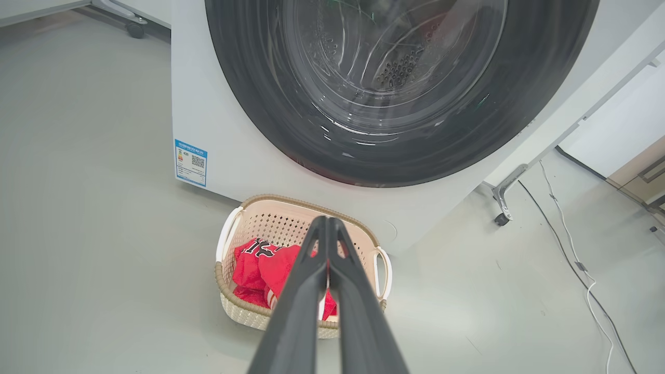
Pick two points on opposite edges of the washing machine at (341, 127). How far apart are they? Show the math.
Real size: about 58.2 cm
Opposite edges: (173, 127), (524, 127)
Apparent size = 524 - 173 = 351 px
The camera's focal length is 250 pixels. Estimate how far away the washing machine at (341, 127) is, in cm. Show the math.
Depth = focal length * real size / apparent size = 250 * 58.2 / 351 = 41.5 cm
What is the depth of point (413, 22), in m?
0.355
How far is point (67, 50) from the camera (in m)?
0.709
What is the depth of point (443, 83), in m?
0.391
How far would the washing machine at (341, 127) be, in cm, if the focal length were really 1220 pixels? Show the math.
Depth = focal length * real size / apparent size = 1220 * 58.2 / 351 = 202.3 cm
